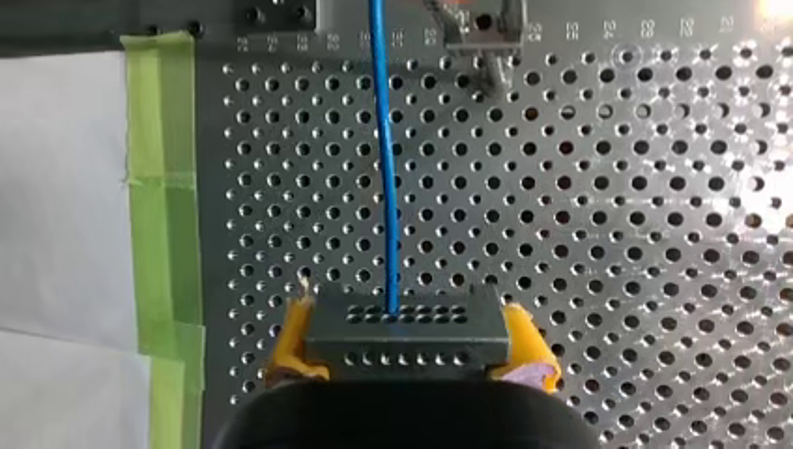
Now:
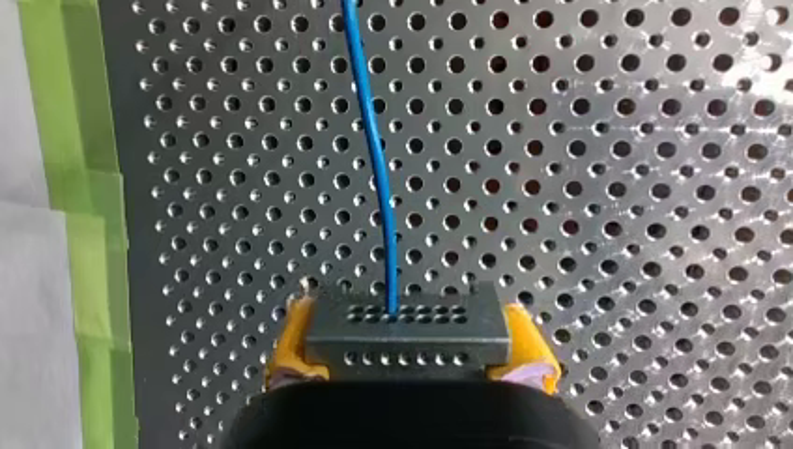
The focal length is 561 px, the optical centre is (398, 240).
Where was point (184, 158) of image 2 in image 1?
[259, 315]
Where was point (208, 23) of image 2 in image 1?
[288, 210]
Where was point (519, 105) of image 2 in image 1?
[544, 284]
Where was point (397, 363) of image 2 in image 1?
moved
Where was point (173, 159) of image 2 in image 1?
[250, 317]
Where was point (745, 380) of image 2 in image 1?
out of view
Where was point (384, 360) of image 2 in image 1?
moved
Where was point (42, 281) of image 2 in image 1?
[123, 416]
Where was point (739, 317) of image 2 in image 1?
out of view
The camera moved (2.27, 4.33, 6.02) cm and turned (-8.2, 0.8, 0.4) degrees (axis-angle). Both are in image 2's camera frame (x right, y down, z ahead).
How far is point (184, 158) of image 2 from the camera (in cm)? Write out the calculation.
Same point in image 1: (259, 315)
Lens distortion: small
Without the rotation = (259, 315) rotated by (8.2, -0.8, -0.4) degrees = (252, 235)
Parallax in y = 235 − 158 = 77 px
Pixels from centre = 235 − 240 = -5 px
Depth = (focal length × move down − pixels from centre × move ahead) ÷ parallax = (561 × 4.33 − (-5) × 6.02) ÷ 77 = (2429.13 − (-30.1)) ÷ 77 = 2459.23 ÷ 77 = 31.9 cm
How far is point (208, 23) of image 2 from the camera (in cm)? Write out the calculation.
Same point in image 1: (288, 210)
Lens distortion: small
Without the rotation = (288, 210) rotated by (8.2, -0.8, -0.4) degrees = (277, 129)
Parallax in y = 129 − 23 = 106 px
Pixels from centre = 129 − 240 = -111 px
Depth = (focal length × move down − pixels from centre × move ahead) ÷ parallax = (561 × 4.33 − (-111) × 6.02) ÷ 106 = (2429.13 − (-668.22)) ÷ 106 = 3097.35 ÷ 106 = 29.2 cm
